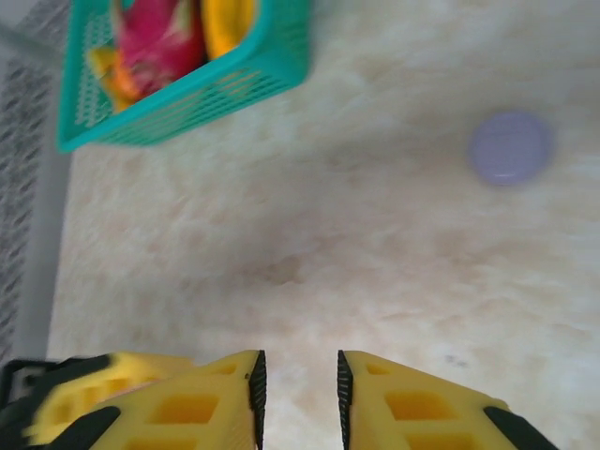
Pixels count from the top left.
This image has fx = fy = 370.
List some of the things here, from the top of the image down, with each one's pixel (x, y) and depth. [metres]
pink dragon fruit: [158, 42], 0.390 m
teal plastic basket: [273, 59], 0.307 m
purple round lid: [508, 148], 0.232 m

